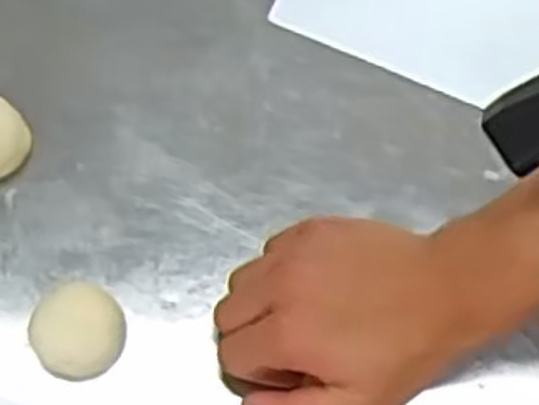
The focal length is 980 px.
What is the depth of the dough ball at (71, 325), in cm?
52.2
